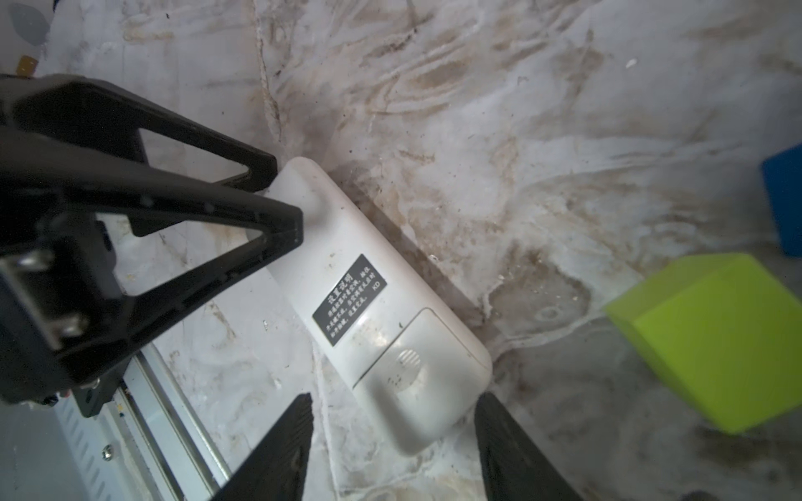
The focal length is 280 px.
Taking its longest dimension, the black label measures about 4 cm.
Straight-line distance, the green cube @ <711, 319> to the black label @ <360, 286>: 11 cm.
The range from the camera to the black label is 12 cm.
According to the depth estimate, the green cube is 7 cm from the camera.
